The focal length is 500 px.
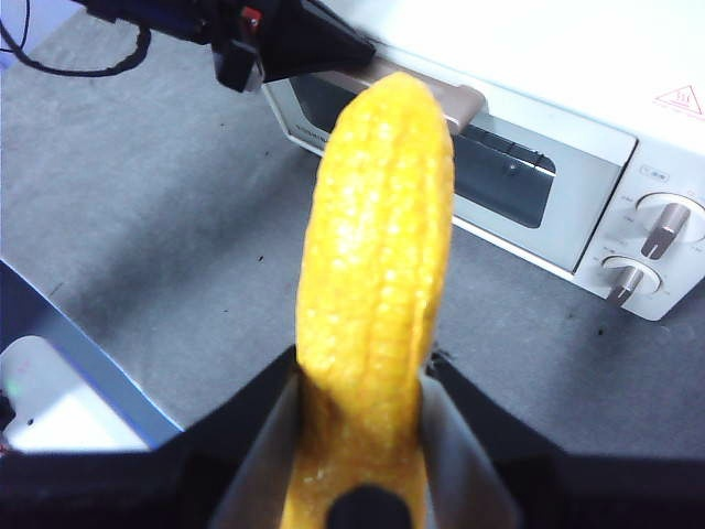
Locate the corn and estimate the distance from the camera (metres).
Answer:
(375, 287), 0.106 metres

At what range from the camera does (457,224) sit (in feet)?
1.393

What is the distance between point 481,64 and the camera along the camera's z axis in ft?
0.866

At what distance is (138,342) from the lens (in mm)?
456

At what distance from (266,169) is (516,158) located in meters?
0.292

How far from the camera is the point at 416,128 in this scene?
0.106 m

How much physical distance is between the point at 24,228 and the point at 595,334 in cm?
57.5

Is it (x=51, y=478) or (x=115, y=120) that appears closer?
(x=51, y=478)

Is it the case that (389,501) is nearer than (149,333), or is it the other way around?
(389,501)

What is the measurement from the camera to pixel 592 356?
388 millimetres

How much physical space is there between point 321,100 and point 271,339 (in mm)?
207

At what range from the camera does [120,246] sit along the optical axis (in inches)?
19.96

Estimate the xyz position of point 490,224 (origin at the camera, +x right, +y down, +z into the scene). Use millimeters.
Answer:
(102, -30, 390)

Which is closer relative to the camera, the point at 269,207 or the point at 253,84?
the point at 253,84

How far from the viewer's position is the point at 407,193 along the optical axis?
105mm

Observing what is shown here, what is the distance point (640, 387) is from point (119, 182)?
0.535 m

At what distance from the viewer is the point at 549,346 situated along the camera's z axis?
0.396 metres

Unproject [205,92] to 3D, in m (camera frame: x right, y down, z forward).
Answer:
(-0.184, -0.201, 0.588)
